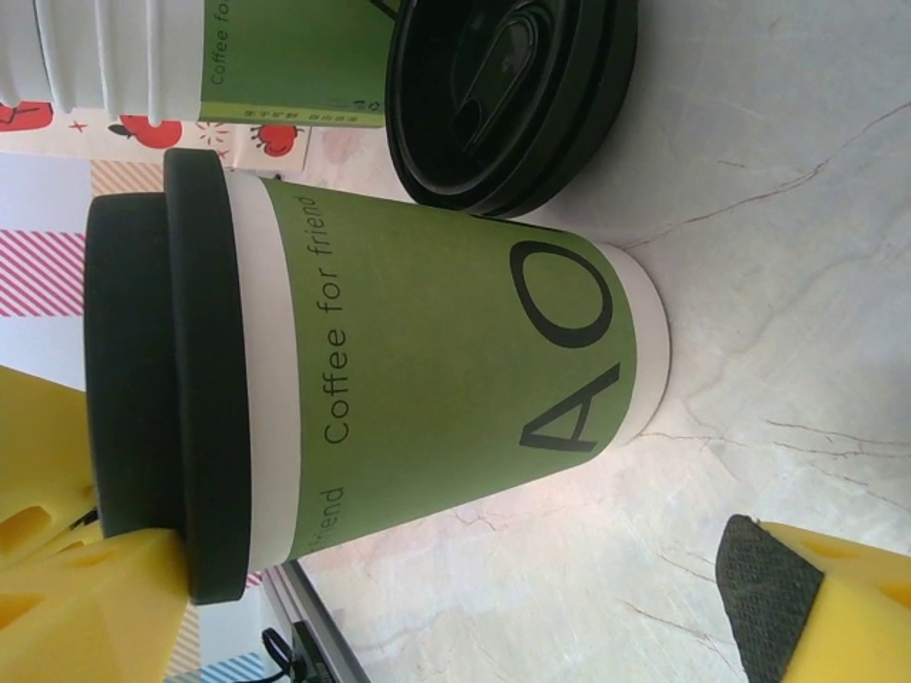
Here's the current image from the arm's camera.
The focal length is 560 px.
In the horizontal range covered by the black lid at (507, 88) and the green paper cup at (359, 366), is the green paper cup at the right or left end?
A) left
B) right
A
Tap the black lid on its side farthest from the green paper cup. Does it scoot left or right as the camera sees it?
A) right
B) left
B
A rope from the camera is just long enough to reach the green paper cup. Would it reach the black lid too?
A) yes
B) no
B
